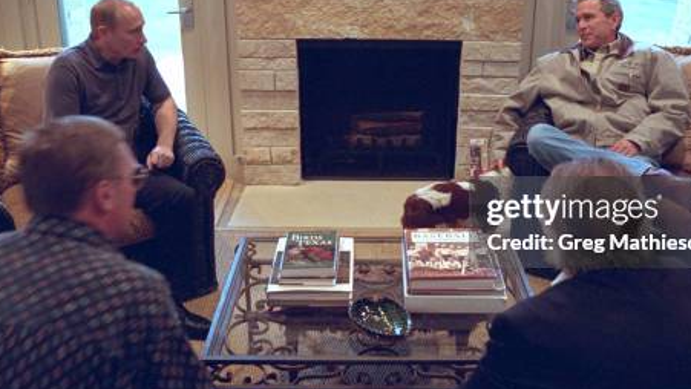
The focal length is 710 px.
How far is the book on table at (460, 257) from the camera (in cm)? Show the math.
Edges: (403, 261), (497, 262)
Actual size ~ 27.0 cm
Size in pixels = sqrt((497 - 403)**2 + (262 - 261)**2) = 94 px
Depth = focal length * actual size / size in pixels = 710 * 27.0 / 94 = 203.9 cm
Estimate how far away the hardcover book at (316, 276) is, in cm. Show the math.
Edges: (268, 276), (354, 276)
Actual size ~ 23.4 cm
Size in pixels = 354 - 268 = 86 px
Depth = focal length * actual size / size in pixels = 710 * 23.4 / 86 = 193.2 cm
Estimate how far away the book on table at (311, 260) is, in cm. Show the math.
Edges: (279, 256), (337, 256)
Actual size ~ 16.6 cm
Size in pixels = 337 - 279 = 58 px
Depth = focal length * actual size / size in pixels = 710 * 16.6 / 58 = 203.2 cm
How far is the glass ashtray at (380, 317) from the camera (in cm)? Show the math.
Edges: (349, 317), (411, 317)
Actual size ~ 16.5 cm
Size in pixels = 411 - 349 = 62 px
Depth = focal length * actual size / size in pixels = 710 * 16.5 / 62 = 189.0 cm
